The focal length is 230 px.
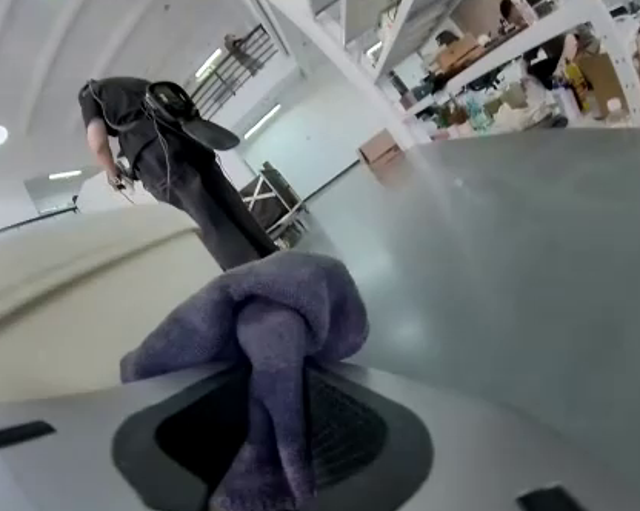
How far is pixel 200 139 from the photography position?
84.7 centimetres

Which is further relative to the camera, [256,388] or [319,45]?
[319,45]

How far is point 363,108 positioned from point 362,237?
5099 mm

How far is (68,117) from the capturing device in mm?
3080

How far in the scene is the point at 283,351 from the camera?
9.5 centimetres

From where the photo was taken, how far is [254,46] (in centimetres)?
377.8

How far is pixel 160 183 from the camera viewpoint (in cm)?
87.0

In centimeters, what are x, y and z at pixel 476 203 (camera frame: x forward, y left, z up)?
(64.3, -46.8, 14.5)

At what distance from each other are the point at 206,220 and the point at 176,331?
1.008m

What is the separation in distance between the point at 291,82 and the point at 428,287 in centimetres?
561.3

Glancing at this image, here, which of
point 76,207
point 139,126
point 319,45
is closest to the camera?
point 139,126

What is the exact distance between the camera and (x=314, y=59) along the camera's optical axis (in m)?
4.120

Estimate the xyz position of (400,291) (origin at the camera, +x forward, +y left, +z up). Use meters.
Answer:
(0.577, -0.201, -0.089)

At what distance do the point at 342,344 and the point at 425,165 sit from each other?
4.945ft

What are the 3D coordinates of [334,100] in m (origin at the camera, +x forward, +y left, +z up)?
(4.852, -0.464, 3.581)

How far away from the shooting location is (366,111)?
489.3cm

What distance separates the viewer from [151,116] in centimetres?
77.7

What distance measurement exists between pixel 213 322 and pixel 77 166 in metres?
8.058

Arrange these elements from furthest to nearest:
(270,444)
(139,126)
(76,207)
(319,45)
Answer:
1. (76,207)
2. (319,45)
3. (139,126)
4. (270,444)

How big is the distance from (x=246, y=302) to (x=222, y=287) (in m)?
0.013

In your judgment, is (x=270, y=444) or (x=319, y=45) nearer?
(x=270, y=444)

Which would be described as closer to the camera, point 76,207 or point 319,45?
point 319,45

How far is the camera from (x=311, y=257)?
11.0cm
